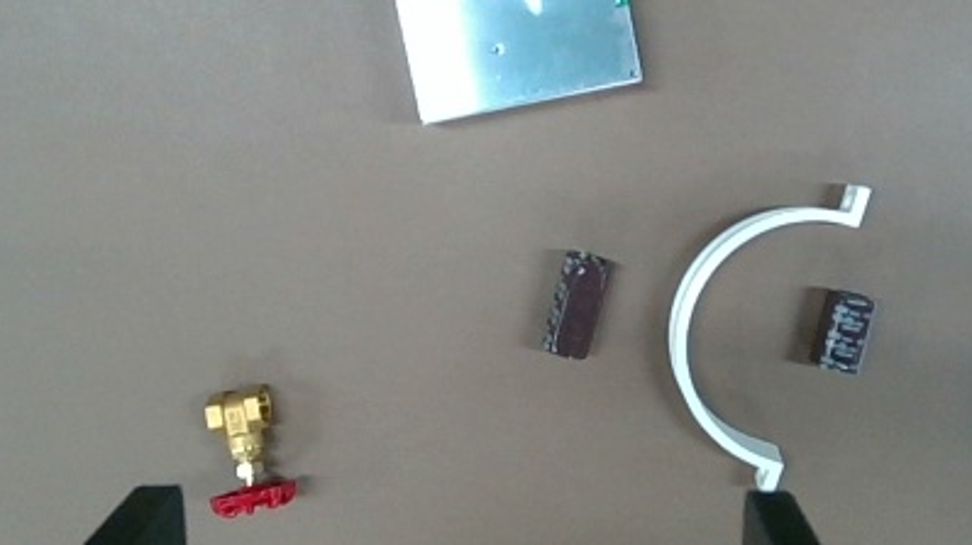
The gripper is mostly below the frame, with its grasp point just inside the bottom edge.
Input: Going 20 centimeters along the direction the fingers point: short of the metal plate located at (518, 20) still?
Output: yes
